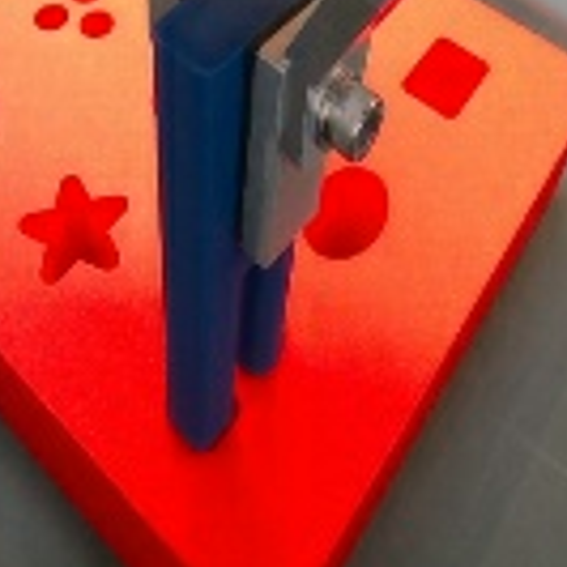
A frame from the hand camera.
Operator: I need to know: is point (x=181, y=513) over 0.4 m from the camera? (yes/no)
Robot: No.
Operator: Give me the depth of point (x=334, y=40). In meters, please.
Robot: From the lens, point (x=334, y=40) is about 0.109 m away.
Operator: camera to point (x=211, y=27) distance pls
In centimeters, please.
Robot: From the lens, point (x=211, y=27) is about 11.4 cm away.
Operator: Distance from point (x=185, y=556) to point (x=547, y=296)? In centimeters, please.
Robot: Point (x=547, y=296) and point (x=185, y=556) sit about 19.1 cm from each other.
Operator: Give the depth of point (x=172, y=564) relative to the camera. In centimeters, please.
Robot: Measured from the camera, point (x=172, y=564) is 17.9 cm away.
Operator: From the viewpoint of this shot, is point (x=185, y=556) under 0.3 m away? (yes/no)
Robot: Yes.
